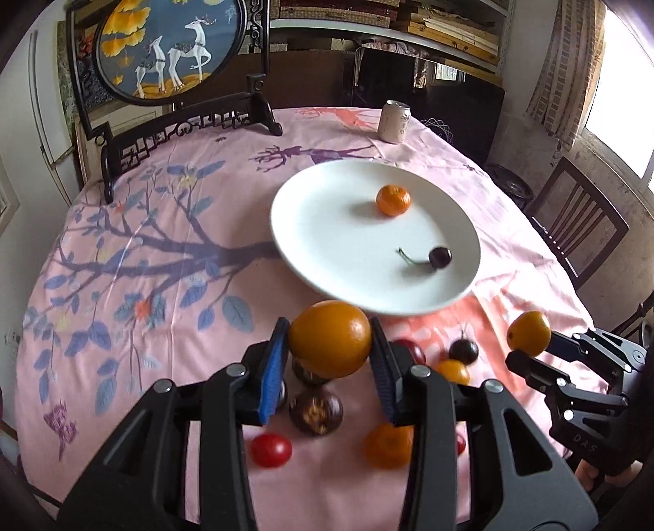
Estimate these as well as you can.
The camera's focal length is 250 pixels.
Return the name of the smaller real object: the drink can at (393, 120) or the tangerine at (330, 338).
the tangerine
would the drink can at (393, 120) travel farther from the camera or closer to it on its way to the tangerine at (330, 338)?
closer
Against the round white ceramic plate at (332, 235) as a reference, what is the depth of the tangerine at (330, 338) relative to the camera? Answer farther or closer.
closer
